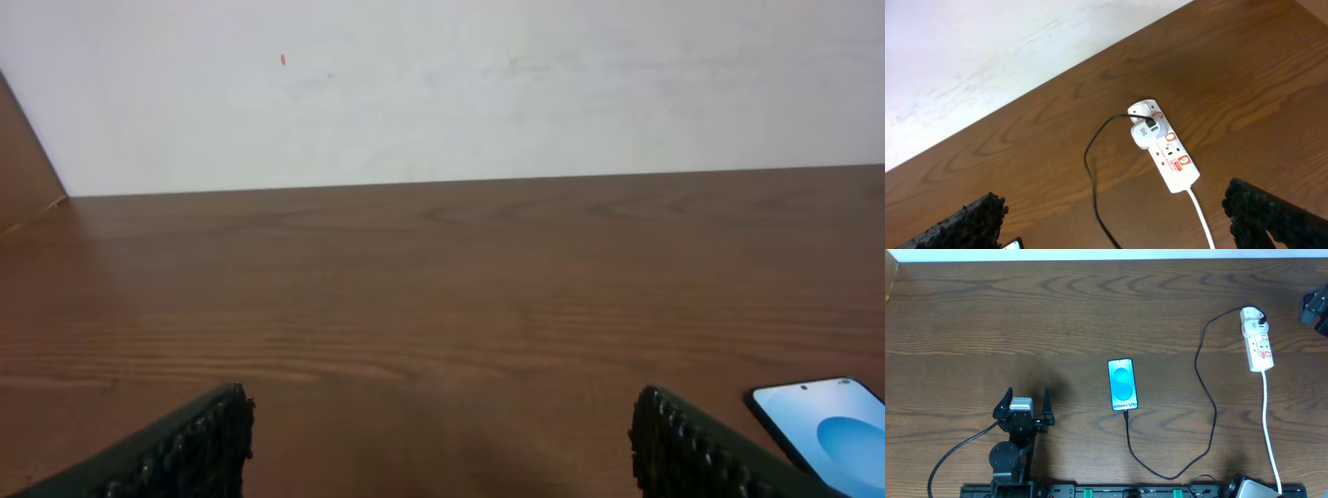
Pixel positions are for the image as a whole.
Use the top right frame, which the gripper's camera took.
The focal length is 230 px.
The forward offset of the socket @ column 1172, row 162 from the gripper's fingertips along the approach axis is 0.298 meters.
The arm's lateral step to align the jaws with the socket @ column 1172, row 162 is 0.132 meters right.
